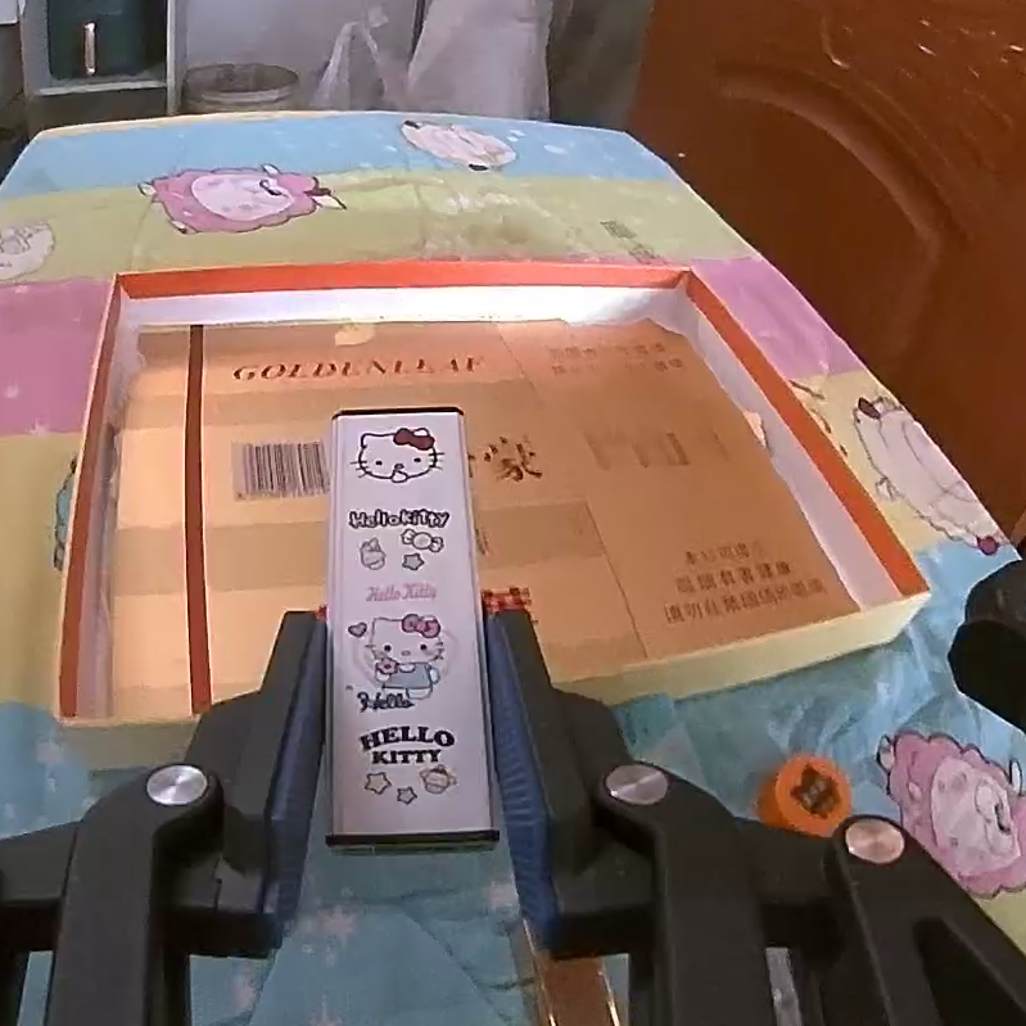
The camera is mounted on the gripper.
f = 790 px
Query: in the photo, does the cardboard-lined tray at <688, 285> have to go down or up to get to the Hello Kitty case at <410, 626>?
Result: Down
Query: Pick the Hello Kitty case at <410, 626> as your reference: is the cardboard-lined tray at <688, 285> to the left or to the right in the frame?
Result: Right
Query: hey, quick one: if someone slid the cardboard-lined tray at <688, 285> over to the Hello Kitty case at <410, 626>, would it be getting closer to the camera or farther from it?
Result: Closer
